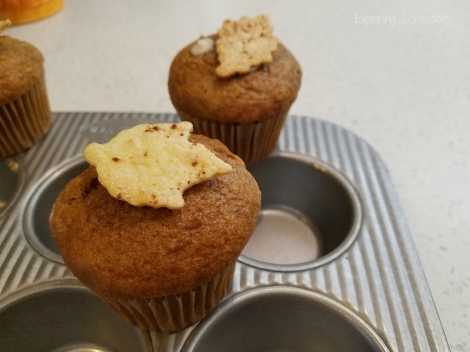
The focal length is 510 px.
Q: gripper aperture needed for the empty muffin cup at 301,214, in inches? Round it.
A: 2 in.
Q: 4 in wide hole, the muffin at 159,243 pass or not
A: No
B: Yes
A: B
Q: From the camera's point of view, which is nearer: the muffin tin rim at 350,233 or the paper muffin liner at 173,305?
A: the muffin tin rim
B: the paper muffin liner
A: B
